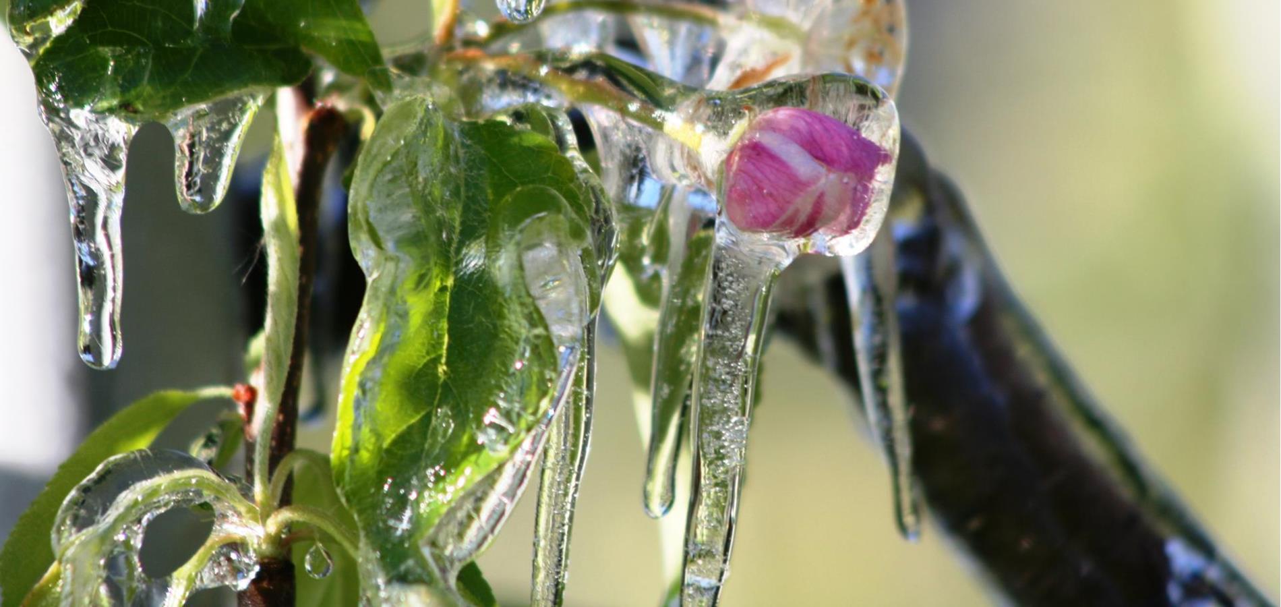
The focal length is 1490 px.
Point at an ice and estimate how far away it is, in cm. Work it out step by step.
Position in the image: (678, 344)
Endpoints: (654, 516), (696, 191)
Size in the image = sqrt((696 - 654)**2 + (516 - 191)**2) = 328 px
True size ~ 2.7 cm
Depth = focal length * true size / size in the image = 1490 * 2.7 / 328 = 12.3 cm
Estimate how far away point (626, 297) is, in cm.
16.3
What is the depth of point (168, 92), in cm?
10.1
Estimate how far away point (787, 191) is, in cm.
9.7
